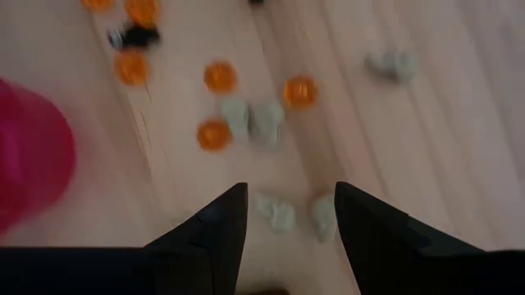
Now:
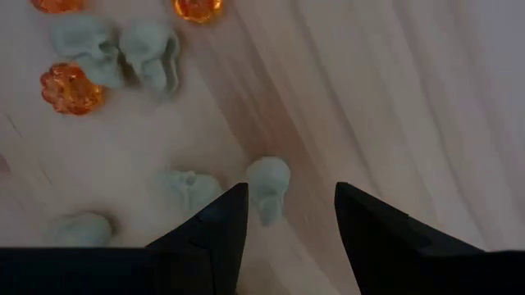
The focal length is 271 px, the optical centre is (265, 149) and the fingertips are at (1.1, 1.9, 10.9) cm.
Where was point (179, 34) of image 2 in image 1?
[285, 113]
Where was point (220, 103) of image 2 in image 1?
[301, 156]
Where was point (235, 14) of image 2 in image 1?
[318, 103]
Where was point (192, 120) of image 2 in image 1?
[283, 165]
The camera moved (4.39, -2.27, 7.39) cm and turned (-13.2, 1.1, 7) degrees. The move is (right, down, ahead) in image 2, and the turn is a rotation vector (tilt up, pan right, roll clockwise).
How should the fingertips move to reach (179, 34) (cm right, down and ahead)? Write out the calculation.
Match in image 1: (285, 113)
Lens distortion: small
With the camera's turn undone = (285, 113) rotated by (13.2, -1.1, -7) degrees = (272, 44)
Shift in x = 272 - 179 = 93 px
Pixels from centre = 272 - 265 = 7 px
Depth = (focal length * move right - pixels from centre * move ahead) / shift = (271 * 4.39 - 7 * 7.39) / 93 = (1189.69 - 51.73) / 93 = 1137.96 / 93 = 12.2 cm
Right of the camera = (x - centre x) * depth / focal length = (179 - 265) * 12.2 / 271 = -3.9 cm
Down from the camera = (y - centre y) * depth / focal length = (34 - 149) * 12.2 / 271 = -5.2 cm
Offset = (right, down, depth) - fingertips = (-3.9, -5.2, 12.2) - (1.1, 1.9, 10.9) = (-5.0, -7.1, 1.3) cm
Between the fingers? no
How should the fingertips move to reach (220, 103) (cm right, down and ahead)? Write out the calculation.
Match in image 1: (301, 156)
Lens distortion: small
With the camera's turn undone = (301, 156) rotated by (13.2, -1.1, -7) degrees = (293, 89)
Shift in x = 293 - 220 = 73 px
Pixels from centre = 293 - 265 = 28 px
Depth = (focal length * move right - pixels from centre * move ahead) / shift = (271 * 4.39 - 28 * 7.39) / 73 = (1189.69 - 206.92) / 73 = 982.77 / 73 = 13.5 cm
Right of the camera = (x - centre x) * depth / focal length = (220 - 265) * 13.5 / 271 = -2.2 cm
Down from the camera = (y - centre y) * depth / focal length = (103 - 149) * 13.5 / 271 = -2.3 cm
Offset = (right, down, depth) - fingertips = (-2.2, -2.3, 13.5) - (1.1, 1.9, 10.9) = (-3.3, -4.2, 2.6) cm
Between the fingers? no
